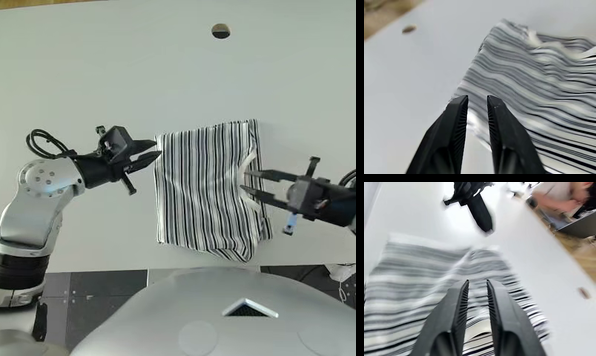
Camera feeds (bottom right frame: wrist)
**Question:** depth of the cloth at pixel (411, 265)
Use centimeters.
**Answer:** approximately 21.2 centimeters

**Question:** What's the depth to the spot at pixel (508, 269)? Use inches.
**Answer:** approximately 12.1 inches

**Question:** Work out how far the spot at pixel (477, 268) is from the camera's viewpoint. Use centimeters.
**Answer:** approximately 26.7 centimeters

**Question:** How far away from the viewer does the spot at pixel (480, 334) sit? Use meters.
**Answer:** approximately 0.180 meters

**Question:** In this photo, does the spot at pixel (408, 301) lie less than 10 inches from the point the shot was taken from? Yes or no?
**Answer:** yes

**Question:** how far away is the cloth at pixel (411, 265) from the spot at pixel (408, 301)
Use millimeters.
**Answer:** approximately 75 millimeters

